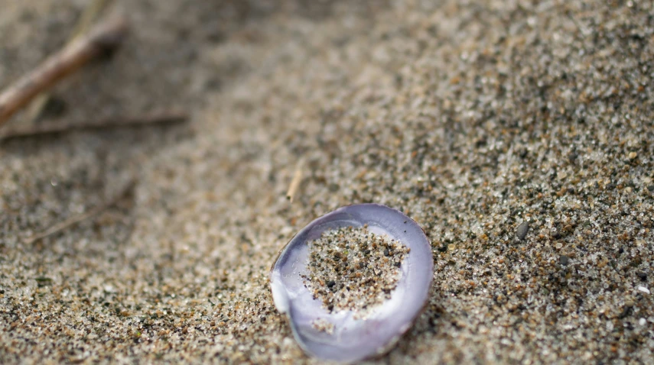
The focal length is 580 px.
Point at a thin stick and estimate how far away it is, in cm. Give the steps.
Pixel: (80, 216)
Edge pixels: (25, 243), (133, 187)
Apparent span = sqrt((133 - 25)^2 + (243 - 187)^2) = 122 px
Physical span ≈ 2.4 cm
Depth = focal length * physical span / apparent span = 580 * 2.4 / 122 = 11.4 cm
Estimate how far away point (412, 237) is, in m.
0.09
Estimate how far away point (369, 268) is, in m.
0.09
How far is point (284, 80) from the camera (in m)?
0.14
